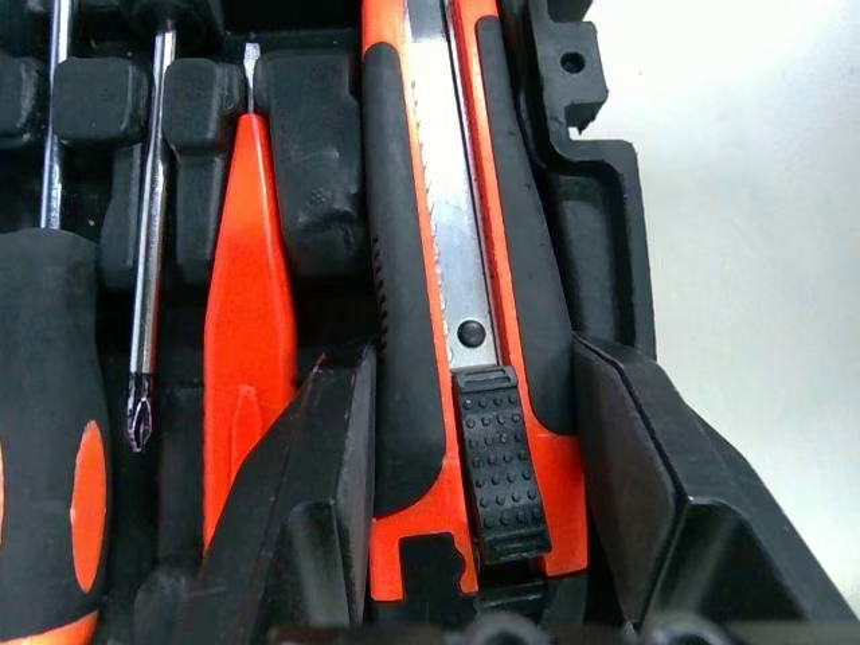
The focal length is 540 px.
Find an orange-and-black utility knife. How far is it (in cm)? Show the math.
Position in the image: (481, 487)
Edge pixels: (381, 312), (566, 310)
Size in the image = √((566 - 381)² + (312 - 310)²) = 185 px
Actual size ≈ 3.4 cm
Distance from the camera = focal length · actual size / size in the image = 540 · 3.4 / 185 = 9.9 cm
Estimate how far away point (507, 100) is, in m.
0.107
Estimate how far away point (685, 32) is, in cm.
13.6
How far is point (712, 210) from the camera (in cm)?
12.6
